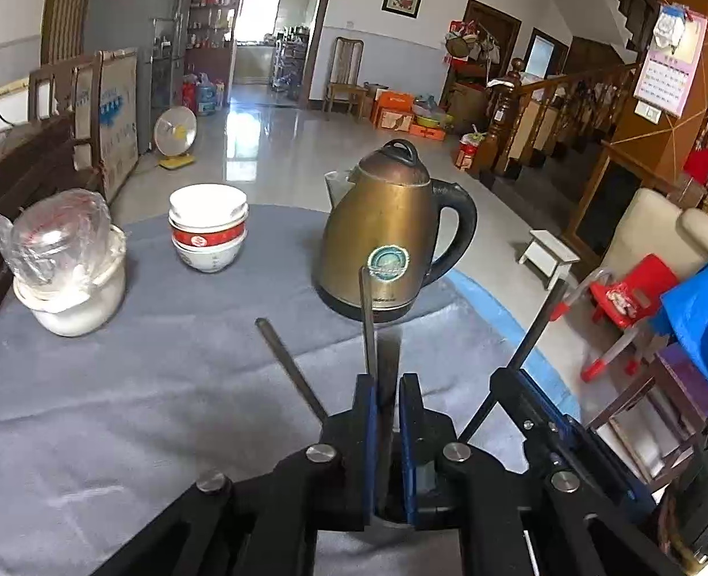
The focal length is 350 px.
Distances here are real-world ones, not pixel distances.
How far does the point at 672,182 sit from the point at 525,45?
3.970 meters

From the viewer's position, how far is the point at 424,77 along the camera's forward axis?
4084 millimetres

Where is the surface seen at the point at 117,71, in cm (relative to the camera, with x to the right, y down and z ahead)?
(-138.5, -122.8, 139.7)

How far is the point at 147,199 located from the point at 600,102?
157.71 inches

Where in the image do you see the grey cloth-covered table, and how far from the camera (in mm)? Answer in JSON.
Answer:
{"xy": [125, 417], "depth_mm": 308}

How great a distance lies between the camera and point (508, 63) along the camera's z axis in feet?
13.280

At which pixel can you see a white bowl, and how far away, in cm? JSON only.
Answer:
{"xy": [79, 318], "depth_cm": 34.5}

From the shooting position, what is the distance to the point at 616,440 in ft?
3.314

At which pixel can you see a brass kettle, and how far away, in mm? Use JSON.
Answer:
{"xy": [392, 233], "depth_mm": 420}

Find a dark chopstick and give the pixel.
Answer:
[369,319]

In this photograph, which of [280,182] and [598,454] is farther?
[280,182]

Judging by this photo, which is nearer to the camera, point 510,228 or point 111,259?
point 111,259

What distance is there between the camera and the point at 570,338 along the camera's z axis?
1.471m

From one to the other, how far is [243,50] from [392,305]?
473.0cm

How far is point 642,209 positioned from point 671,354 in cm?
87.3

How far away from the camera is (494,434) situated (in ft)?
1.221

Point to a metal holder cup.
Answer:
(401, 518)

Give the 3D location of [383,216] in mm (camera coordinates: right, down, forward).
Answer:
(34, -85, 411)

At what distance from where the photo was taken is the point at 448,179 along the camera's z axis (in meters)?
2.829

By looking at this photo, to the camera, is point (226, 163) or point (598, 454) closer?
point (598, 454)

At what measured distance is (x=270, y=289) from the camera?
0.508m

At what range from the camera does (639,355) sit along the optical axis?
1280 millimetres
